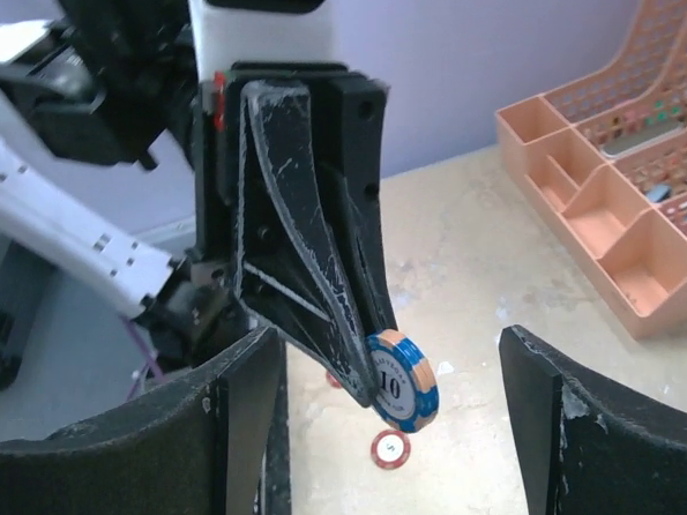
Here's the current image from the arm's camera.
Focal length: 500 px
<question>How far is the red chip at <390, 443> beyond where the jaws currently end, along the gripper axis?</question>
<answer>4.1 inches more.</answer>
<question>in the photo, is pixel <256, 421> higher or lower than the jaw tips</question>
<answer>In the photo, pixel <256, 421> appears lower than the jaw tips.</answer>
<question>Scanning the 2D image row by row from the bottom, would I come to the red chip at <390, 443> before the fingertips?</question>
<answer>Yes.</answer>
